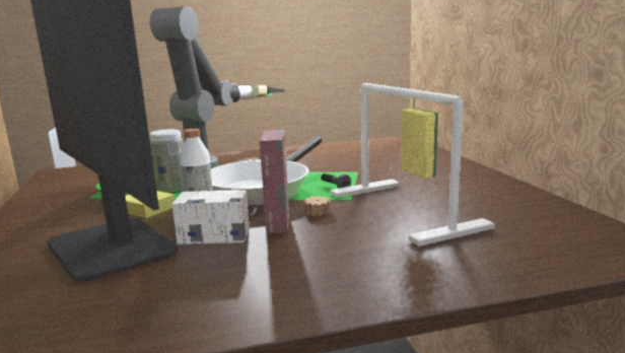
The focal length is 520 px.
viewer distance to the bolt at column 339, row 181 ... 115 centimeters
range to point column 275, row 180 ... 91 centimeters
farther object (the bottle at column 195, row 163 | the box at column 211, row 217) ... The bottle
